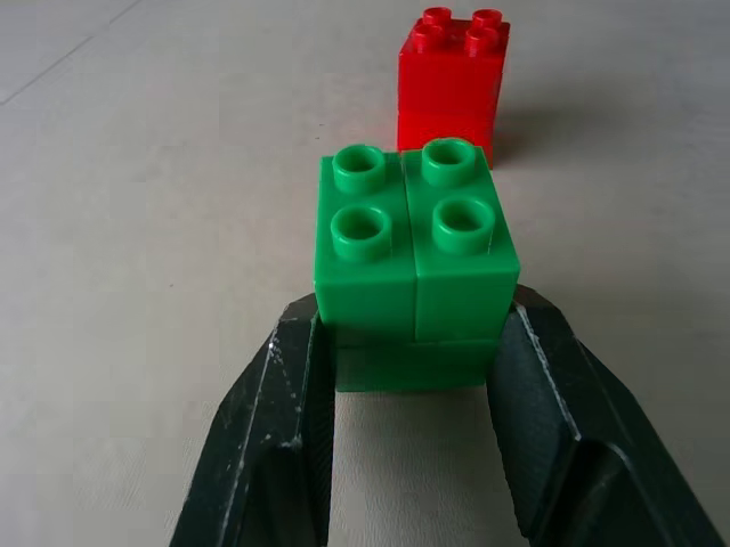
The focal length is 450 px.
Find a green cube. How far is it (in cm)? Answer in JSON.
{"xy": [468, 264], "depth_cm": 7.0}
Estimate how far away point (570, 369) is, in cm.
6.3
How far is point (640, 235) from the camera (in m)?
0.127
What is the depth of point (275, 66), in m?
0.221
